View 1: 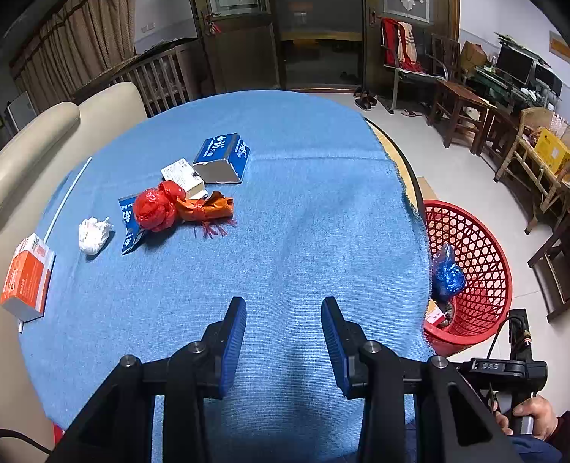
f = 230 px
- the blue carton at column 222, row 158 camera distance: 30.1 cm.
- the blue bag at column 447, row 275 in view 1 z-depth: 31.0 cm.
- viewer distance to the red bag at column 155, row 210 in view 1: 23.1 cm.
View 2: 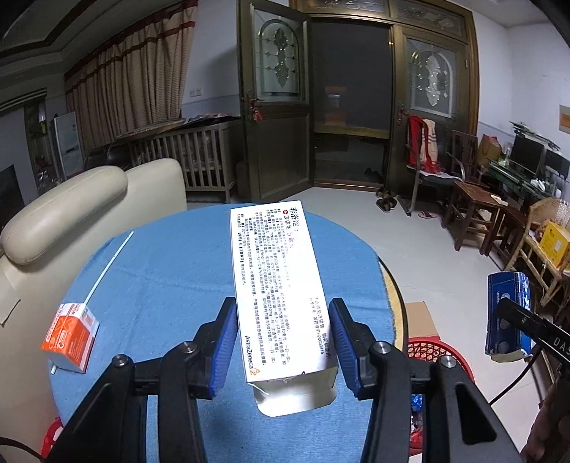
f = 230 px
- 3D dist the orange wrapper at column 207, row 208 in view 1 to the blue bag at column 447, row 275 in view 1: 37.9 cm.
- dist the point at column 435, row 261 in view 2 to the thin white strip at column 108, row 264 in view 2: 186.1 cm.
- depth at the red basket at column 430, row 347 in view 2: 37.0 cm.
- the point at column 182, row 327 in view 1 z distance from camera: 19.8 cm.
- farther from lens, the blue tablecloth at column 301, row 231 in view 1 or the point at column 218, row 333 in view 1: The blue tablecloth at column 301, row 231 in view 1.
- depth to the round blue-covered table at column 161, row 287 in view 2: 46.7 cm.
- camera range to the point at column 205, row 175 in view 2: 210.6 cm.
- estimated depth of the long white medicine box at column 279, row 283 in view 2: 11.3 cm.
